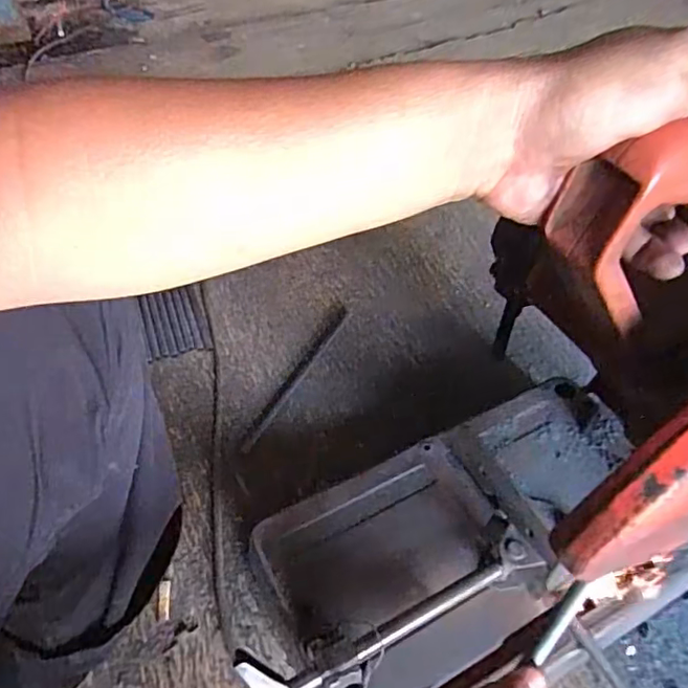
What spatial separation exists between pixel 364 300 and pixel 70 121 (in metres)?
0.703

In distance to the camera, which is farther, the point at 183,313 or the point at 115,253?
the point at 183,313

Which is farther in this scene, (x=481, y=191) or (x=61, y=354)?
(x=61, y=354)

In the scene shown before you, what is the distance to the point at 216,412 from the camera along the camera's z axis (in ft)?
2.555

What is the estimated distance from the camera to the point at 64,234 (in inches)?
9.78

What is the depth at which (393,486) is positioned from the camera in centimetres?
65.5

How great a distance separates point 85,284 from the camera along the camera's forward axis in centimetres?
27.5

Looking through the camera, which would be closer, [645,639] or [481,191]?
[481,191]

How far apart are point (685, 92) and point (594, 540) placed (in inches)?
7.49

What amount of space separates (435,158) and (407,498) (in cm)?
46.9

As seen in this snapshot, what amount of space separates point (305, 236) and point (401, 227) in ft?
2.501

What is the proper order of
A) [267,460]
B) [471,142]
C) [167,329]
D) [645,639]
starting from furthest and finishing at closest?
[167,329]
[267,460]
[645,639]
[471,142]

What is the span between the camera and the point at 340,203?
261 mm

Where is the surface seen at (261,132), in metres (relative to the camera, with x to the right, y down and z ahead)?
(-0.034, -0.086, 0.239)

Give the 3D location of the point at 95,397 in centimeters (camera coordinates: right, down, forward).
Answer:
(-14.5, 3.1, 33.7)

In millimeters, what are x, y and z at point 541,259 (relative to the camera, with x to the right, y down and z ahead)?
(155, -66, 475)

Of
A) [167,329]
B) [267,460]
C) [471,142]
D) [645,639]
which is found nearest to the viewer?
[471,142]

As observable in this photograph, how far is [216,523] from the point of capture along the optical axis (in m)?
0.683

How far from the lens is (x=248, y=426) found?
2.521ft

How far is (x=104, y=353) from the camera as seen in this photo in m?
0.344

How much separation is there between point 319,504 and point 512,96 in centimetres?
49.4

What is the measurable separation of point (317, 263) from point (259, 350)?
0.192 m

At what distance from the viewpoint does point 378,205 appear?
264 millimetres
